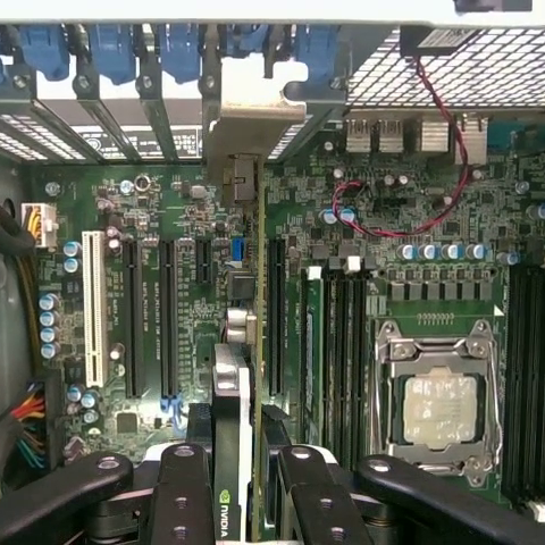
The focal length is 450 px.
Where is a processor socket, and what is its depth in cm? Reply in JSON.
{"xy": [438, 403], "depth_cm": 25.8}
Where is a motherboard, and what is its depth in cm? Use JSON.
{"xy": [192, 226], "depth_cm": 25.5}
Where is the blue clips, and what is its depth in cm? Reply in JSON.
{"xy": [111, 51], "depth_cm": 12.9}
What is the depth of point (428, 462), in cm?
26.3
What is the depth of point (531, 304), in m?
0.260
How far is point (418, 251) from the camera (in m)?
0.257
